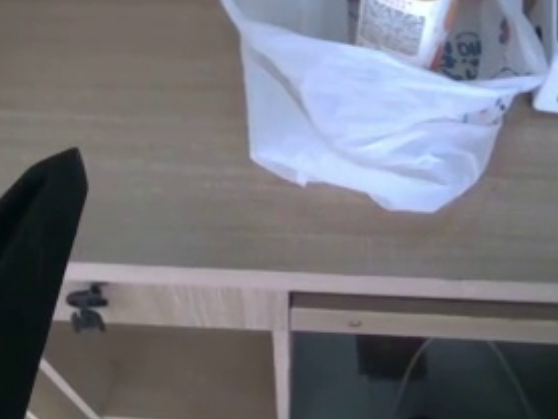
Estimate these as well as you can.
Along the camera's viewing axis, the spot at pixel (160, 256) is 0.45 m out.
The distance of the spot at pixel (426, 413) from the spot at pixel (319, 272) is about 0.71 m.
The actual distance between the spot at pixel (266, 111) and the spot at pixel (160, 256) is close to 0.12 m.
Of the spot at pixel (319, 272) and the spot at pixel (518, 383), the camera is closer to the spot at pixel (319, 272).
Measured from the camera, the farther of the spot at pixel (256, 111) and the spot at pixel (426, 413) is the spot at pixel (426, 413).
